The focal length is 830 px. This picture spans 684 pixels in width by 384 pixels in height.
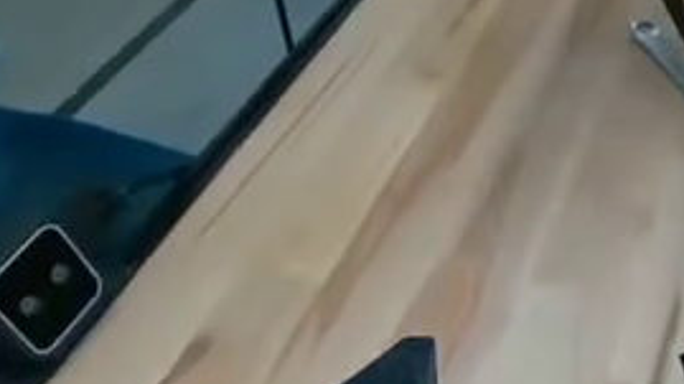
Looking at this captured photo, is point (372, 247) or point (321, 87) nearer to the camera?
point (372, 247)

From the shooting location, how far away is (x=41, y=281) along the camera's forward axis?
0.367 m

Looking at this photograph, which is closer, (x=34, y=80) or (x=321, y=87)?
(x=321, y=87)

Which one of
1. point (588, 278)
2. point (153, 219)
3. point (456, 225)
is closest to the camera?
point (588, 278)

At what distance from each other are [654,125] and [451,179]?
4.05 inches

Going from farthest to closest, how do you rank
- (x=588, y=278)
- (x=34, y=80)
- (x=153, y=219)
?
(x=34, y=80)
(x=153, y=219)
(x=588, y=278)

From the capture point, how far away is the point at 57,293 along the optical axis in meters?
0.374

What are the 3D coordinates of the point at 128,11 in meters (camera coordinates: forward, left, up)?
(2.472, 0.578, 0.502)

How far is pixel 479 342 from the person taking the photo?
12.59 inches

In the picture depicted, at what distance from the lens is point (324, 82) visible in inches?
19.32

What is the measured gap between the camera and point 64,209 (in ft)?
1.271

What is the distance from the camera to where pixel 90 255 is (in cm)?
39.0

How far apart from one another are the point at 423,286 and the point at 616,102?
0.144 meters

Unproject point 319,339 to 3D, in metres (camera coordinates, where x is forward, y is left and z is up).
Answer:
(0.347, 0.008, -0.061)

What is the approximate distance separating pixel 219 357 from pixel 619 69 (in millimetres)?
248

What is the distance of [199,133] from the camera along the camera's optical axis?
6.278 feet

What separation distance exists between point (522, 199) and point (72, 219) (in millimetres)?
200

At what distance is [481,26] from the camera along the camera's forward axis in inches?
19.39

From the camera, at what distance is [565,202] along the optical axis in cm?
36.3

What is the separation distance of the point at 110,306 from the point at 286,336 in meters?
0.093

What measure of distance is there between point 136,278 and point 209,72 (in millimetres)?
1745

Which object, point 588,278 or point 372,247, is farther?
point 372,247

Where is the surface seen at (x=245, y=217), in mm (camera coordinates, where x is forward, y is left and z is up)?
(419, 45, -13)
